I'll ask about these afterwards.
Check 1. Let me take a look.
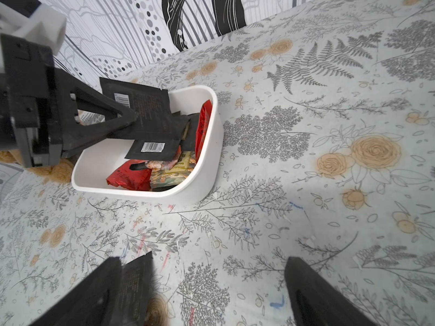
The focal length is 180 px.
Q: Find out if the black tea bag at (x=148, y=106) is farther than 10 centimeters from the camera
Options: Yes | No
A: Yes
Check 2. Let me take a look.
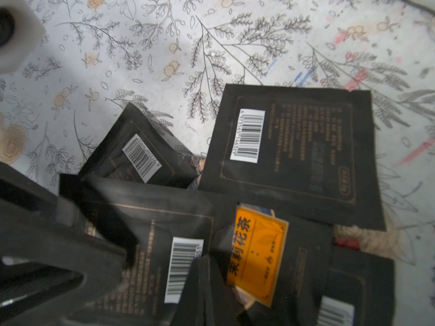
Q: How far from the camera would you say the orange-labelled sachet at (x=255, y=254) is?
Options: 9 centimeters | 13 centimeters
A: 9 centimeters
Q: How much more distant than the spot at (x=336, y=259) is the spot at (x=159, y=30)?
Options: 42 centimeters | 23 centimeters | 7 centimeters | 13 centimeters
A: 7 centimeters
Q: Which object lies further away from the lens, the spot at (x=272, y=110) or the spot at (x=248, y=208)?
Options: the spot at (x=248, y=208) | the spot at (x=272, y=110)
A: the spot at (x=272, y=110)
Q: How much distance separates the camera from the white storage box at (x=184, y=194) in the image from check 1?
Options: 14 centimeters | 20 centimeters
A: 20 centimeters
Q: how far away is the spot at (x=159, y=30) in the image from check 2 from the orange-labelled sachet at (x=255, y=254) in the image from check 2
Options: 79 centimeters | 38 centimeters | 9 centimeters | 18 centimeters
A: 18 centimeters
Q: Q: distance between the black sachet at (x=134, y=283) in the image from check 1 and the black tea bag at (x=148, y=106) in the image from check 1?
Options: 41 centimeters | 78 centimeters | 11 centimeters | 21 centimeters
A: 21 centimeters
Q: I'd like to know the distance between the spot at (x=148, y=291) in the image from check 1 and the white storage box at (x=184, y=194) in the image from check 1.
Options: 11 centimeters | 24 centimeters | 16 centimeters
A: 11 centimeters
